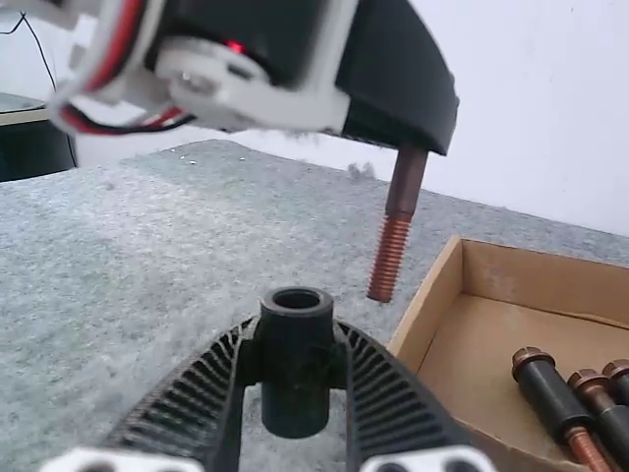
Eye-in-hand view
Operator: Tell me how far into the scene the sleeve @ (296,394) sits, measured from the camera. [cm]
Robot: 11.3
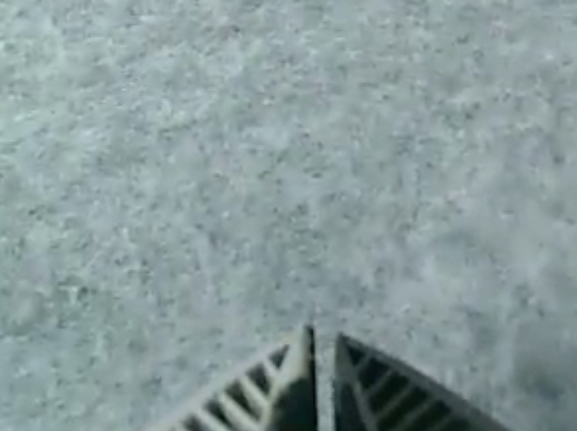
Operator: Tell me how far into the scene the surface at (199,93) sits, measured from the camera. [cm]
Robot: 24.1
